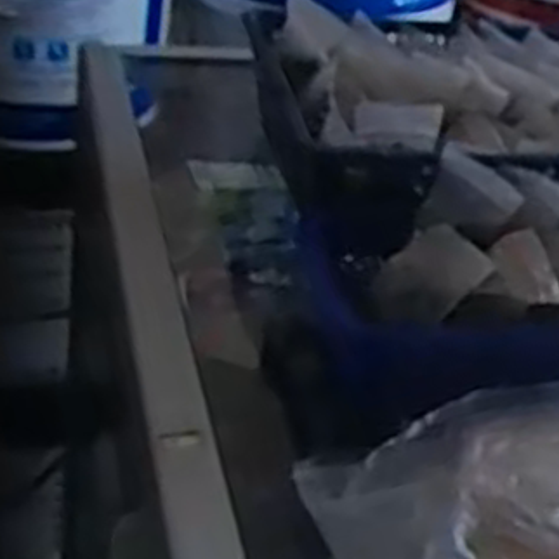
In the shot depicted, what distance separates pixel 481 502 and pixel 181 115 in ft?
2.906

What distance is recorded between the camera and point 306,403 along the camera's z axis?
818 mm

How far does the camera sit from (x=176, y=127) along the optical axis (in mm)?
1337

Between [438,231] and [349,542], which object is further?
[438,231]

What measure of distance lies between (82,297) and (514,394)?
0.883 metres

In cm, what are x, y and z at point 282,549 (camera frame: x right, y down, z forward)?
(0.2, 16.1, 74.6)

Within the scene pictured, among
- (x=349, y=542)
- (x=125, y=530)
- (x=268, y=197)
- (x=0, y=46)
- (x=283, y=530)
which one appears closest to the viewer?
(x=349, y=542)

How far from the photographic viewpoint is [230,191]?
1050 millimetres

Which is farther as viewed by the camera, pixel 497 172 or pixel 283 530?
pixel 283 530

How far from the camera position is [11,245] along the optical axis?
1427 millimetres

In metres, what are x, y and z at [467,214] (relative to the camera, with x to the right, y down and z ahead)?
(0.102, -0.035, 0.668)

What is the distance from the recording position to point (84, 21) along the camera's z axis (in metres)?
1.276

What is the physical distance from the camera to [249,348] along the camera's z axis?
86.8cm

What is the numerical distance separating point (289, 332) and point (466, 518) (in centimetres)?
33.9

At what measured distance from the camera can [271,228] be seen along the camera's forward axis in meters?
1.093

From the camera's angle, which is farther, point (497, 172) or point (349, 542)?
point (497, 172)

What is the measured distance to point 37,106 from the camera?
1.307 metres

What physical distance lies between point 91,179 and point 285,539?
658mm

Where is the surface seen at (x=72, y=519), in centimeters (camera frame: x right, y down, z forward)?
(-26.0, 30.1, 158.3)

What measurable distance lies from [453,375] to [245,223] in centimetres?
49.8

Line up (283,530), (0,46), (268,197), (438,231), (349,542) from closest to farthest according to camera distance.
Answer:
(349,542)
(438,231)
(283,530)
(268,197)
(0,46)

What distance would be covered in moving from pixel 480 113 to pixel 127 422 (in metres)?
0.783

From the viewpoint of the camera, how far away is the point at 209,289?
0.985m
